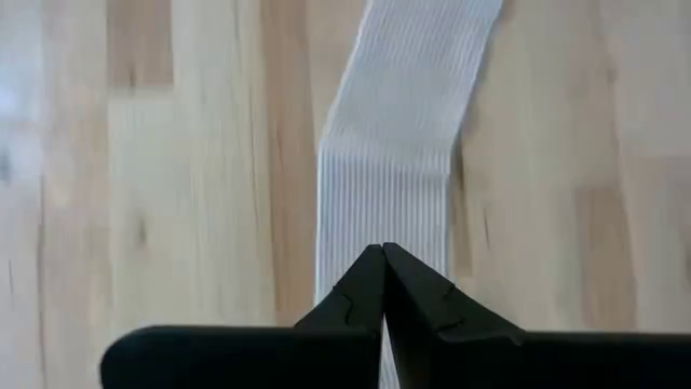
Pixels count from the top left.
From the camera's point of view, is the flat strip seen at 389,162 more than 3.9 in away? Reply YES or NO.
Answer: YES.
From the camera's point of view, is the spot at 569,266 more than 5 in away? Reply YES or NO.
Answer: YES.
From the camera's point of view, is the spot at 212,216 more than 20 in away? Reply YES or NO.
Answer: NO.
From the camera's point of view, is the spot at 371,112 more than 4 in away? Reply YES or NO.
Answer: YES.
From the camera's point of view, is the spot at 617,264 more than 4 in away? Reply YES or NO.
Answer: YES.
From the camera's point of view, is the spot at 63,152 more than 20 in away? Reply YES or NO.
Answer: NO.
